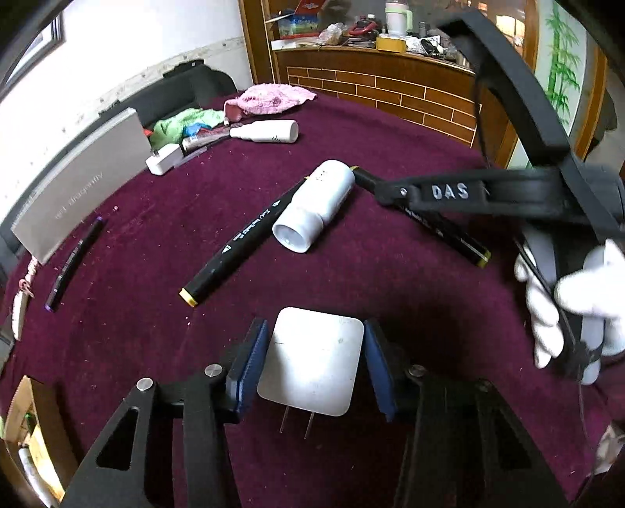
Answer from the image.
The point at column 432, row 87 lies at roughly 56.8cm from the camera.
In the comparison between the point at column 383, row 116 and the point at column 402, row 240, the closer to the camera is the point at column 402, row 240.
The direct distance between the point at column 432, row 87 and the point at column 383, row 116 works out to 53.7cm.
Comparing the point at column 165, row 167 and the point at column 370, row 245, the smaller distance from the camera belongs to the point at column 370, row 245.
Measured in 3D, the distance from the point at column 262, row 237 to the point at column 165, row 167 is 22.3cm.
